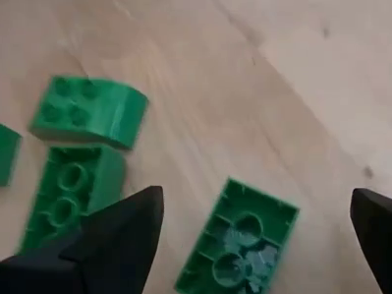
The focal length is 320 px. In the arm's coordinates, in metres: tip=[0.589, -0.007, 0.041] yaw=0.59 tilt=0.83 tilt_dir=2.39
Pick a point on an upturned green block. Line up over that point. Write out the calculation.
Upturned green block: pixel (238, 248)
Spot straight below the gripper: (271, 212)
Gap right in the picture: about -0.013 m
Gap up in the picture: about -0.014 m
Picture right, in the arm's axes = (cos(yaw), sin(yaw)) = (cos(0.59), sin(0.59)) = (0.831, 0.556)
Picture up, in the arm's axes = (-sin(yaw), cos(yaw)) = (-0.556, 0.831)
Move = gap right * picture right + gap up * picture up = -0.013 * (0.831, 0.556) + (-0.014) * (-0.556, 0.831) = (-0.003, -0.019) m
Target = tip + move = (0.589, -0.007) + (-0.003, -0.019) = (0.586, -0.026) m
Distance to move = sqrt((-0.003)^2 + (-0.019)^2) = 0.019 m
Lined up already (within 0.02 m)? 0.019 < 0.02, so yes
